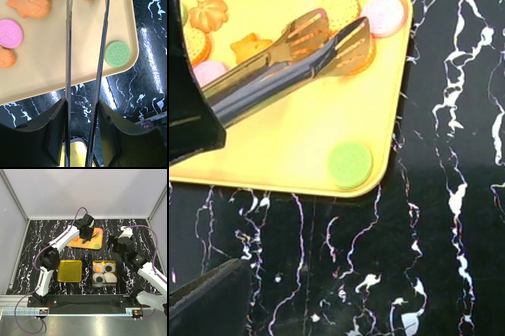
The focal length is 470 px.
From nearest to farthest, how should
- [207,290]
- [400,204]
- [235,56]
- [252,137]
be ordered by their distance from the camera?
[207,290]
[400,204]
[252,137]
[235,56]

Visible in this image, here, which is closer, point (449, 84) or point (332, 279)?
point (332, 279)

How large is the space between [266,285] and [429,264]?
0.469 ft

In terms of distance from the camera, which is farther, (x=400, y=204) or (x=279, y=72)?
(x=400, y=204)

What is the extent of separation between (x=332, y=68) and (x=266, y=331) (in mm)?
235

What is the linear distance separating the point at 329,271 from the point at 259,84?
0.16 metres

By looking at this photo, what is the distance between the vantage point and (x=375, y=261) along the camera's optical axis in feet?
1.28

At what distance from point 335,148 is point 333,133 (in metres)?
0.02

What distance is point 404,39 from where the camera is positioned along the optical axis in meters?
0.45

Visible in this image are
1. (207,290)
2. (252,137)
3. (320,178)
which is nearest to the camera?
(207,290)

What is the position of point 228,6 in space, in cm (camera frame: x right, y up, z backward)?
(-11.6, 17.4, -53.8)

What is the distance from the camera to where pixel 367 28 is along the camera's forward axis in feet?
1.47

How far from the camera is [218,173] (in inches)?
18.22

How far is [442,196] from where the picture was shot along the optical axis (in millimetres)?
393

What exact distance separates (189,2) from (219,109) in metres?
0.27

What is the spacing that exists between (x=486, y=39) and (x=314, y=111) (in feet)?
0.57

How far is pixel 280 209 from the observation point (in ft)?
1.42

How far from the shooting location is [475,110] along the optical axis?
41.3 centimetres

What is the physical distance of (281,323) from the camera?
393 millimetres

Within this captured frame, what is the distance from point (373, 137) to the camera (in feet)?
1.41

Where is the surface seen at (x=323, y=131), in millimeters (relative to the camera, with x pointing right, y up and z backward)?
(-11, 34, -447)

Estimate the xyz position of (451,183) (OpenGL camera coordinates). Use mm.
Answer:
(99, -13, -395)

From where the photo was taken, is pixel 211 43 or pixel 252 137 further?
pixel 211 43
